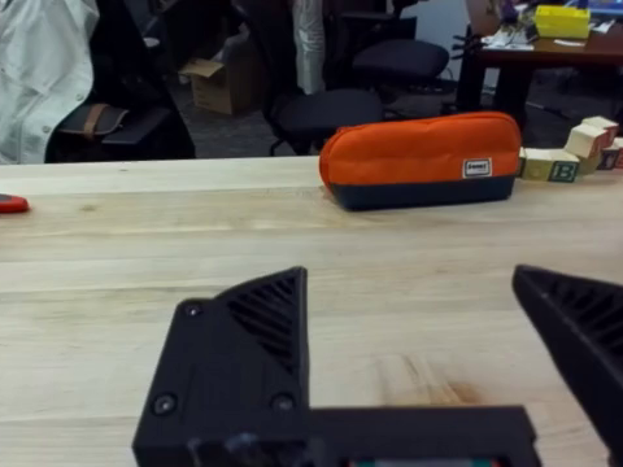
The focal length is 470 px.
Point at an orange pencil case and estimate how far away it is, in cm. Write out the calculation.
Location: (432, 161)
Opposite edges: (321, 171), (519, 153)
Size in pixels = sqrt((519 - 321)^2 + (171 - 153)^2) = 199 px
True size ≈ 23.1 cm
Depth = focal length * true size / size in pixels = 470 * 23.1 / 199 = 54.6 cm
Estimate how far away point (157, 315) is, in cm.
42.2
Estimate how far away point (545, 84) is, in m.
3.209
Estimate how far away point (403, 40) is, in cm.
226.3
